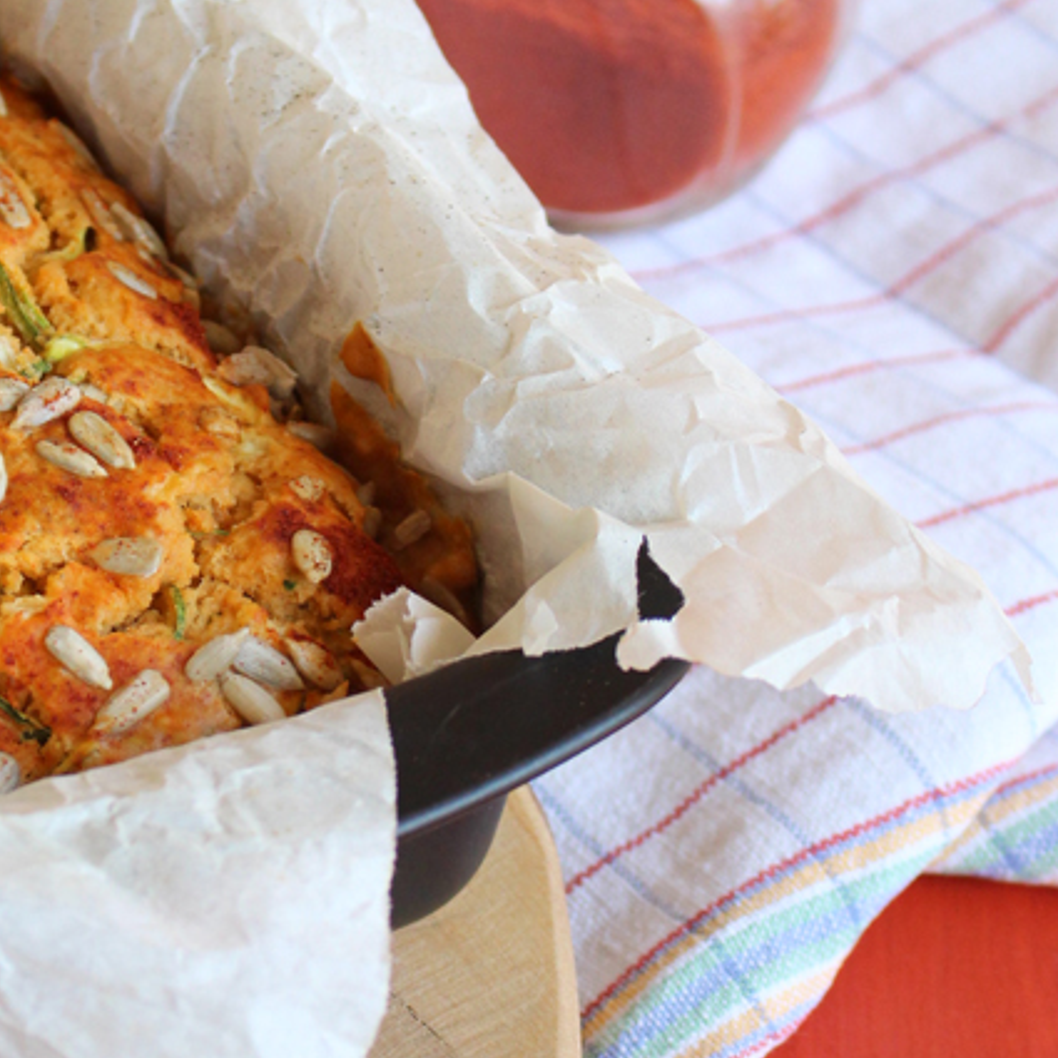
In this photo, of the point at (309, 68) and the loaf pan, the more distant one is the point at (309, 68).
Taking depth into account, the loaf pan at (501, 743) and the point at (436, 332) are 11 cm apart.
Relative to the camera, the point at (133, 307) sits at a depth of 51 cm.
